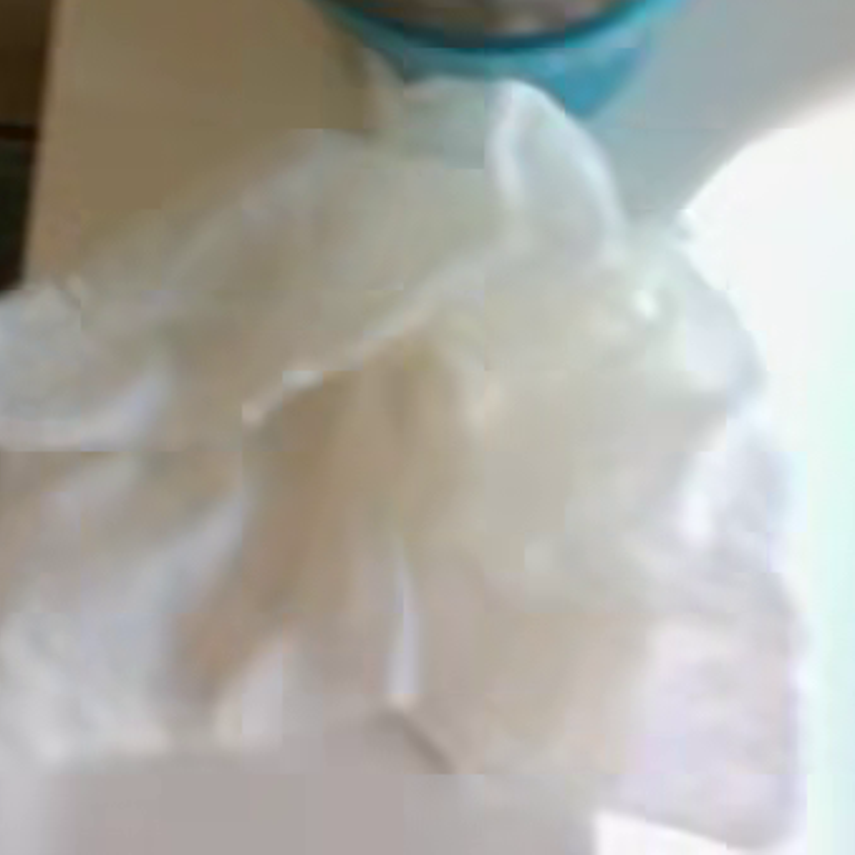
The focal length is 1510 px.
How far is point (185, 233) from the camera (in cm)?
25.8
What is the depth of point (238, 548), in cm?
25.0
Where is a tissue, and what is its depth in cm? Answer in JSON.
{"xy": [329, 455], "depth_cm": 25.0}
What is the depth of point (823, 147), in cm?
28.1
